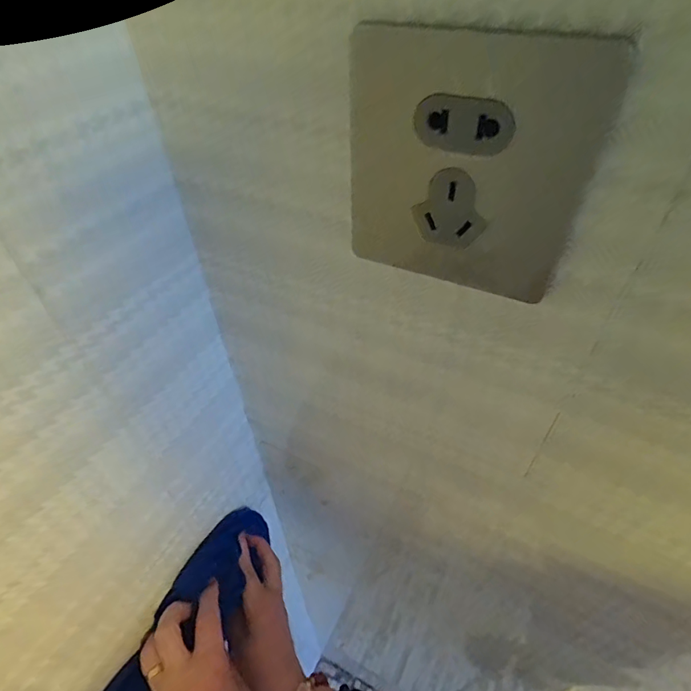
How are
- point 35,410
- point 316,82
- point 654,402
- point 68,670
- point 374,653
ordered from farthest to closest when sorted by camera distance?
point 374,653
point 68,670
point 35,410
point 654,402
point 316,82

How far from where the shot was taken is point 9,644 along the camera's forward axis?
24.5cm

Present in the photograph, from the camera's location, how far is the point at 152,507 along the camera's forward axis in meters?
0.320

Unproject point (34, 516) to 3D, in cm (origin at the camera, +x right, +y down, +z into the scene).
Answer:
(-16.3, 9.0, 23.4)

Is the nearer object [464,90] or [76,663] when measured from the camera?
[464,90]

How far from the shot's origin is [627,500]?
23.5 centimetres

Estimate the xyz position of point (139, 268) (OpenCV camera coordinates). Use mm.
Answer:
(-112, -42, 241)

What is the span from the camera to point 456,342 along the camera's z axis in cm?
22.1

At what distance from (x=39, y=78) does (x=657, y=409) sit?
28.4cm

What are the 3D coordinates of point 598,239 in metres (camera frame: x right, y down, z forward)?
(0.089, -0.037, 0.157)

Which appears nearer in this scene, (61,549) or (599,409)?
(599,409)

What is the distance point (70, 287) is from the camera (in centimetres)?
21.1

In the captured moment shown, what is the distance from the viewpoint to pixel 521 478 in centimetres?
26.6

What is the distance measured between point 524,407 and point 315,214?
14.2 cm

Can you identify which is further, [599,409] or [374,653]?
[374,653]

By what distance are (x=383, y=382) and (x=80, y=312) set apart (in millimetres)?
167

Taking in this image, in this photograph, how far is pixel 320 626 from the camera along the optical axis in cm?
111.3

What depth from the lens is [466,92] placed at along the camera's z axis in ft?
0.469

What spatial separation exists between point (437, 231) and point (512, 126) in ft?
0.156

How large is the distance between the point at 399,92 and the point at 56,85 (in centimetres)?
13.8

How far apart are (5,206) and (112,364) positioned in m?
0.096

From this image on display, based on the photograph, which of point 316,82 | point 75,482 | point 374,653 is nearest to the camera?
point 316,82

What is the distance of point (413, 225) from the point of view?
0.604 feet
